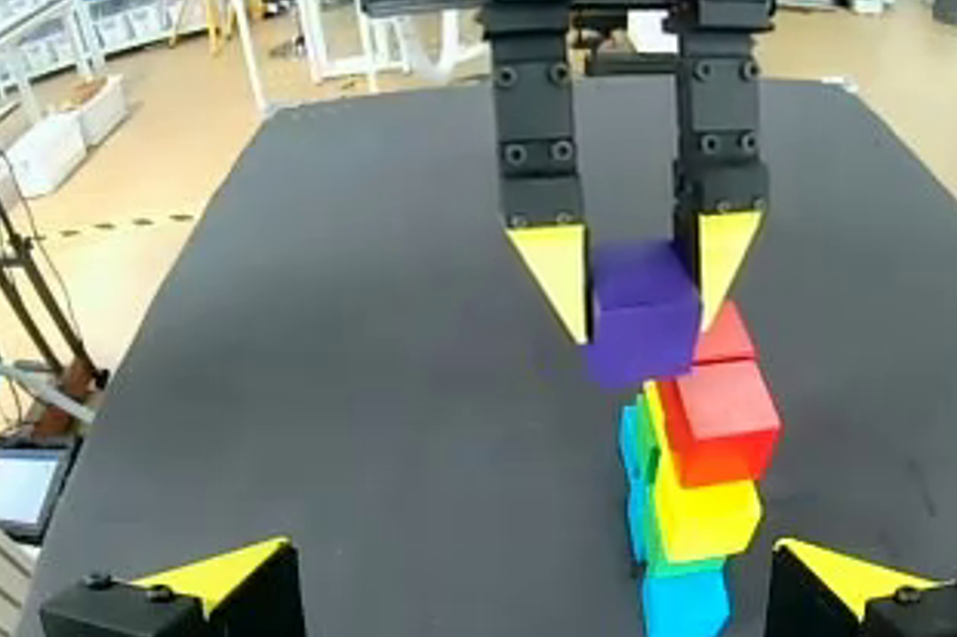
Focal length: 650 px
Pushing a blind up over this picture from the bottom, which disappears first: the purple cube at pixel (644, 290) or the red cube at pixel (718, 407)?
(A) the red cube (B) the purple cube
A
If the photo were rotated a quarter turn counterclockwise, would the red cube at pixel (718, 407) end up nearer the top or bottom?
(A) bottom (B) top
B
